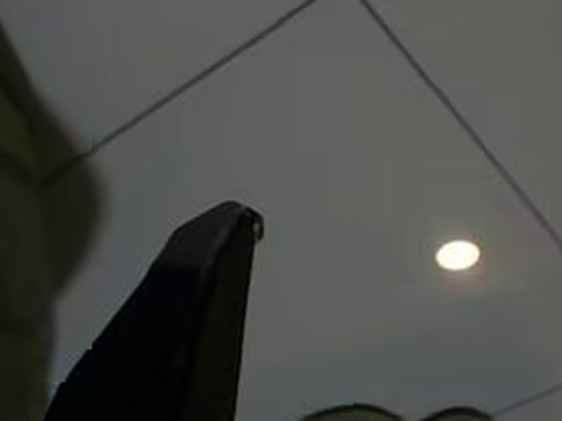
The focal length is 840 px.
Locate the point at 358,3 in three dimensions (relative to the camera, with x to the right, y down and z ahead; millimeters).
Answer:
(63, -169, 664)

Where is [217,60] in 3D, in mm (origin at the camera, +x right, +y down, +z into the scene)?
(-53, -127, 696)

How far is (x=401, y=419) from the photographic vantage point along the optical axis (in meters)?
1.027

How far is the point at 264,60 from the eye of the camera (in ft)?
2.290

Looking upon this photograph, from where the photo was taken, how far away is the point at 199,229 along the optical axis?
0.328 feet

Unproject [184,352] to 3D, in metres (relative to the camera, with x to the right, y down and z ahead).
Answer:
(-0.009, 0.013, 0.081)

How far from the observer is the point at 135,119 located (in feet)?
2.371

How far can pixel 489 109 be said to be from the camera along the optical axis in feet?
2.365

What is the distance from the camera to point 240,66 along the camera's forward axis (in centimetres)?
70.1

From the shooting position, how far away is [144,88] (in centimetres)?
70.8

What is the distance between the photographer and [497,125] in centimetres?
73.3

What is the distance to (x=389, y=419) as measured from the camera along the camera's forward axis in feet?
3.335
